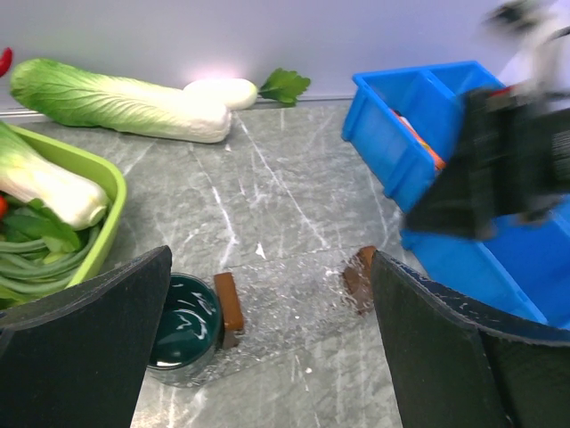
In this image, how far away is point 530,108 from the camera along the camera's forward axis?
21.7 cm

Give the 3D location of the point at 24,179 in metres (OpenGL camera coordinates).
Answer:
(-0.277, 0.039, -0.368)

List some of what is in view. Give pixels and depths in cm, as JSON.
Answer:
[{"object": "cup", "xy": [183, 325], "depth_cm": 38.4}]

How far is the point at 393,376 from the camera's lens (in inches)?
4.62

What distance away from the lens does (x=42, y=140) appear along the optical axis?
16.12 inches

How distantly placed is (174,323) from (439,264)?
0.351 meters

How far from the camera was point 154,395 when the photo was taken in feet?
1.157

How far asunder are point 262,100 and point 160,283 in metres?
0.574

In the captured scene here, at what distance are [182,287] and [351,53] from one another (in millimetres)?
534

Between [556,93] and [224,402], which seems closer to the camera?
[556,93]

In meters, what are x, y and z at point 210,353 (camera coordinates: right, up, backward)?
(-0.069, -0.129, -0.327)

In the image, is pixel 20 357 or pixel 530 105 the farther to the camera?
pixel 530 105

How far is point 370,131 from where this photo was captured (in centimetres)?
57.4

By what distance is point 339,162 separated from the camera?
1.977ft

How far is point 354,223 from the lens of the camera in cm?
53.2

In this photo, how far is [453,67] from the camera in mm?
652

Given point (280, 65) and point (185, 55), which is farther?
point (280, 65)

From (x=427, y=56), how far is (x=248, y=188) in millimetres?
480
